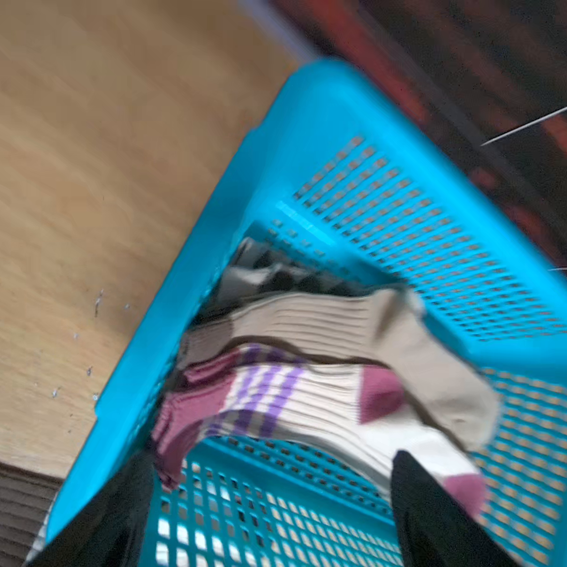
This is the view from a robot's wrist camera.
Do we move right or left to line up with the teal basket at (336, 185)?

The side of the gripper that the teal basket at (336, 185) is on is the right.

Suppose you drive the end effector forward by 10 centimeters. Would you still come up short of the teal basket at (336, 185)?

yes

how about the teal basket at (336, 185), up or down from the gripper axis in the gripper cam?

For the fingers to point right at the teal basket at (336, 185), the wrist-cam view says move up.

